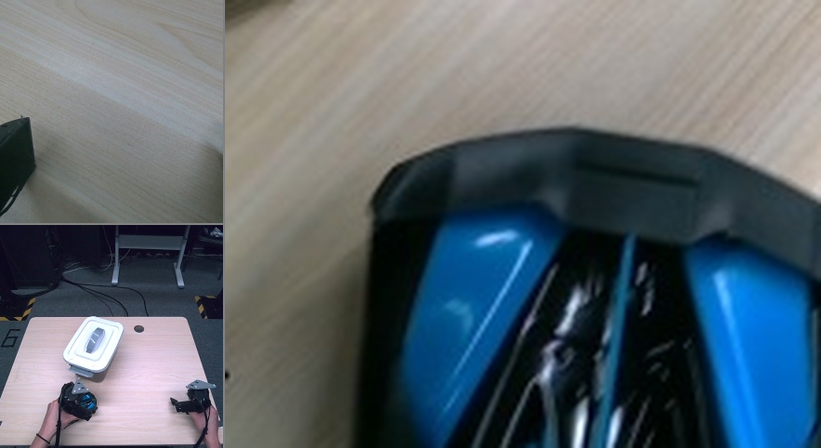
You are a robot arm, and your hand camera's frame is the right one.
Prompt: Tell me the distance between the camera and the blue toy car near (611, 387). (in cm) Format: JSON
Response: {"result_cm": 10.1}

Prompt: distance pixel (638, 279) and the blue toy car near (611, 387)
(in cm) Format: JSON
Response: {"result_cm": 1.4}

Prompt: What's the as-the-crow-flies distance from pixel (504, 42) to pixel (689, 365)? (in cm) Format: JSON
Response: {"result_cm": 7.8}

Prompt: Are the camera and pixel (689, 365) less than 5.3 centimetres apart? Format: JSON
Response: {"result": false}

Prompt: Please give distance of pixel (482, 91) from pixel (667, 153). (in cm) Format: JSON
Response: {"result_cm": 5.1}

Prompt: How far is it from pixel (411, 35) over to pixel (682, 31)? (in cm) Format: JSON
Response: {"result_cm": 5.2}

Prompt: Which is further into the scene, pixel (682, 31) or pixel (638, 279)? Format: JSON
Response: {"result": "pixel (682, 31)"}

Prompt: Say which is more distant from the camera: pixel (667, 153) or pixel (411, 35). Format: JSON
Response: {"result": "pixel (411, 35)"}

